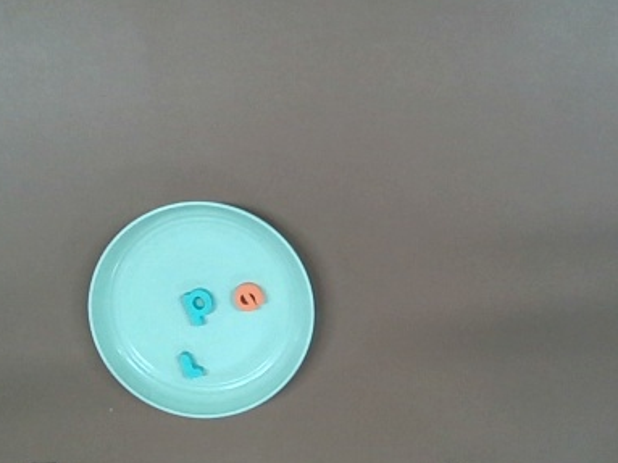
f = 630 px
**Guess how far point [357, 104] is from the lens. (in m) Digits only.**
0.537

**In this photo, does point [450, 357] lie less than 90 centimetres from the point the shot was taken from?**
yes

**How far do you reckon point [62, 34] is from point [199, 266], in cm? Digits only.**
22.8

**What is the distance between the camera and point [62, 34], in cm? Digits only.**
52.4

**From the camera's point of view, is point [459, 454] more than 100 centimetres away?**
no

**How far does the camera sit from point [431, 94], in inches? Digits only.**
21.1

